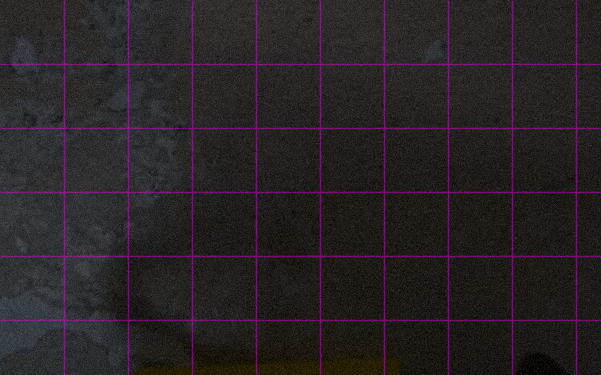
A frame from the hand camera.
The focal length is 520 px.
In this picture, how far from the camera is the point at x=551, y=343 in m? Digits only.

0.112

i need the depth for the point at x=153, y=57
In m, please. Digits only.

0.108

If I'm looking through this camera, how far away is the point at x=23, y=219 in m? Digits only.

0.119

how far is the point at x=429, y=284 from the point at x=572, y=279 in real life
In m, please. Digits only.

0.026

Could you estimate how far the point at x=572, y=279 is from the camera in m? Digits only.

0.109

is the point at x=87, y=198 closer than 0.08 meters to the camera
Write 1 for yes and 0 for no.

0

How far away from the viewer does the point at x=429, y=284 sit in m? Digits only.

0.112

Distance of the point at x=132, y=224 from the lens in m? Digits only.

0.116

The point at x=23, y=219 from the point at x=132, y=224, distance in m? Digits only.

0.027

